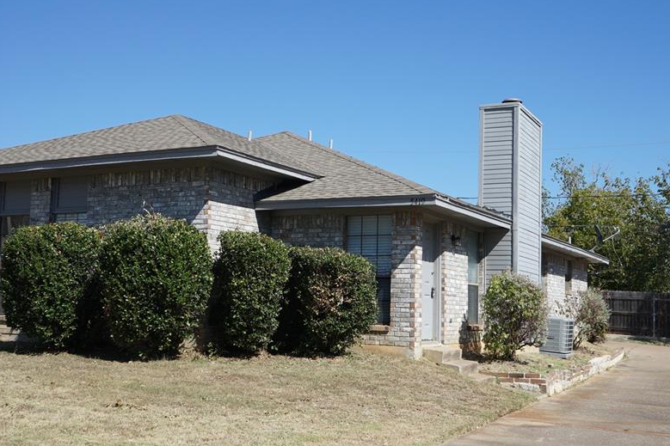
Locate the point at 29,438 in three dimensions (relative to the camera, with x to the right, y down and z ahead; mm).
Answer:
(-3000, 2121, 7572)

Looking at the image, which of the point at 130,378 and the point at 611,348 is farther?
the point at 611,348

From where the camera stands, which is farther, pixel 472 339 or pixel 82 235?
pixel 472 339

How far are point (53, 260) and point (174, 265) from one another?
6.80 feet

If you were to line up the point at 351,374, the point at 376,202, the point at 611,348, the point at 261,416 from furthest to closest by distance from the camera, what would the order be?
1. the point at 611,348
2. the point at 376,202
3. the point at 351,374
4. the point at 261,416

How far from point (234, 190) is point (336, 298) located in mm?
3182

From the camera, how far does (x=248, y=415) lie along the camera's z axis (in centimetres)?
935

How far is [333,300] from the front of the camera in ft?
43.7

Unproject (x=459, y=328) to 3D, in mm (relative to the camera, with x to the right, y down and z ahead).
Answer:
(2704, 2294, 16733)

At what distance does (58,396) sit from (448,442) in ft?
15.7

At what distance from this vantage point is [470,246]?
58.0ft

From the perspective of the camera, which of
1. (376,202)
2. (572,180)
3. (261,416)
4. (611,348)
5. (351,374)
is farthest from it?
(572,180)

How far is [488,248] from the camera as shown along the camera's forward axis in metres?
18.1

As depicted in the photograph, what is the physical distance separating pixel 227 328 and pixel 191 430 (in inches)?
190

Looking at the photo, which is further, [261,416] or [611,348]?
[611,348]

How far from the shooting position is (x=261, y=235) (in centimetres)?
1339

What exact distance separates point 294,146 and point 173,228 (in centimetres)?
753

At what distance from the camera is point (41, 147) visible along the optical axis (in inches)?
677

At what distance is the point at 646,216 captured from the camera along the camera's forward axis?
41.6 m

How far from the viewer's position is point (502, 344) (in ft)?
51.5

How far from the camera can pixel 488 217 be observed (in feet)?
54.8

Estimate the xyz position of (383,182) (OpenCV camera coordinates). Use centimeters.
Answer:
(96, -81, 1543)

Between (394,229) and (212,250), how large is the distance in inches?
138
